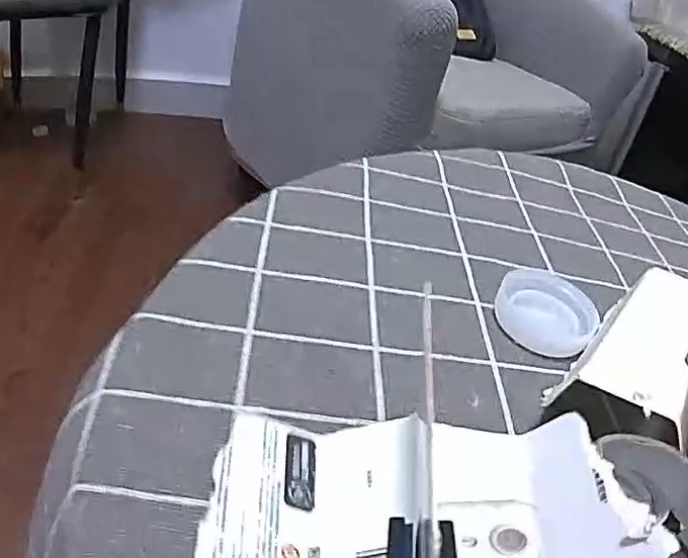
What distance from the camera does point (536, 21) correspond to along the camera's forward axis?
4.035ft

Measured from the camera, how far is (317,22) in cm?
90.5

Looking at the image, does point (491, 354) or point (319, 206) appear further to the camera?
point (319, 206)

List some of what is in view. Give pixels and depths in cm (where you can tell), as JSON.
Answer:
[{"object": "torn white carton", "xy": [648, 338], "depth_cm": 17.2}, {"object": "clear plastic lid", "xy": [545, 307]}, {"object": "grey checked cloth", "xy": [325, 238], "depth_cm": 24.7}, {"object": "grey armchair", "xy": [425, 33], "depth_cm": 76.6}, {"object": "thin red-and-white SanDisk card", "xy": [427, 399]}]

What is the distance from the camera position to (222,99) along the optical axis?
1595mm

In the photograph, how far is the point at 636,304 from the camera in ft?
0.614

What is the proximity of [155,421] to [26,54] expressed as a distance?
1.672 m

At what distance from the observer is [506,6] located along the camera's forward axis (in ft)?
4.145

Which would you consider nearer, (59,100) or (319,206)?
(319,206)

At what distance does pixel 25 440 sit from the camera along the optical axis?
0.728 m

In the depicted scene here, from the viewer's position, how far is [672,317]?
180mm

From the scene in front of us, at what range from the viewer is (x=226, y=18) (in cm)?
148.2

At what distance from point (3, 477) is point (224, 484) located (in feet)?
2.286

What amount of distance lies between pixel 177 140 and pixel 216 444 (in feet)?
4.713

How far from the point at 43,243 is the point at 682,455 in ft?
3.742

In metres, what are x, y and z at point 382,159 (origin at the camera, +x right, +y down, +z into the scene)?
(0.019, -0.062, 0.317)

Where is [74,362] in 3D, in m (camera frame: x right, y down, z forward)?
(-0.401, 0.109, 0.854)

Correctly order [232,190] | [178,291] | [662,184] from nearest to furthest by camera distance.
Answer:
[178,291] → [232,190] → [662,184]
